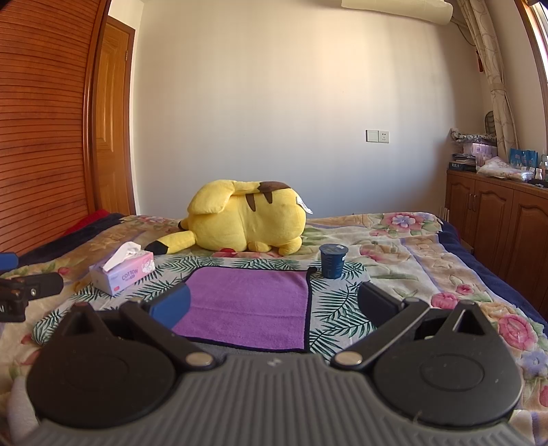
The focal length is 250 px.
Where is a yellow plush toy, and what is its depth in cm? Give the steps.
Location: (238, 215)
Edges: (228, 180), (228, 248)
Size in pixels = 248 − 180 = 68 px
Real size ≈ 21.5 cm
Depth = focal length × real size ÷ size in pixels = 250 × 21.5 ÷ 68 = 79.0 cm
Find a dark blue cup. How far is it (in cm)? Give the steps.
Location: (334, 253)
Edges: (333, 243), (333, 278)
Size in pixels = 278 − 243 = 35 px
Real size ≈ 8.2 cm
Depth = focal length × real size ÷ size in pixels = 250 × 8.2 ÷ 35 = 58.6 cm
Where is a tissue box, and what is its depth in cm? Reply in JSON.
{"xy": [124, 274], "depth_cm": 49.7}
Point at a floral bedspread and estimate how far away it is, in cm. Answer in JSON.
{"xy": [400, 251], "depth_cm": 73.2}
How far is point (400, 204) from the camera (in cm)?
169.4
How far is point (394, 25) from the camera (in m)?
1.32
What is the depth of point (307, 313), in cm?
43.6
